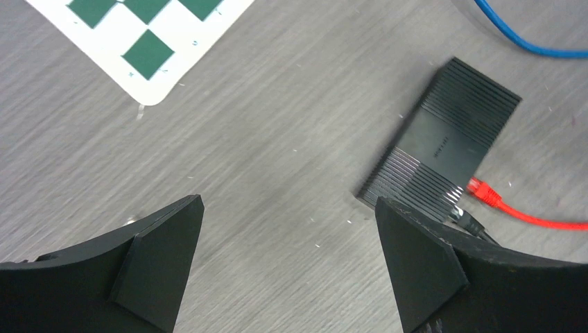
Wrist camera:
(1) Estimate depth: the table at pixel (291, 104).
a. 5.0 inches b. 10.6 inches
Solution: b
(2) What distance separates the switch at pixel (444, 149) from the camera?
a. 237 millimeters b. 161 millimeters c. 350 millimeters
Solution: a
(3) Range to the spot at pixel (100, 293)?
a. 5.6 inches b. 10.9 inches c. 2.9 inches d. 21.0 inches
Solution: c
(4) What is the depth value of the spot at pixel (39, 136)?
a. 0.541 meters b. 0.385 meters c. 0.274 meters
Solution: c
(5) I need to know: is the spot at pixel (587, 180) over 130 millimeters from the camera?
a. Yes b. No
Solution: a
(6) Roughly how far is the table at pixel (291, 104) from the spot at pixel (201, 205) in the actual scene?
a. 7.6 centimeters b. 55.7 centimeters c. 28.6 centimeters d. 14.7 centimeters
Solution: d
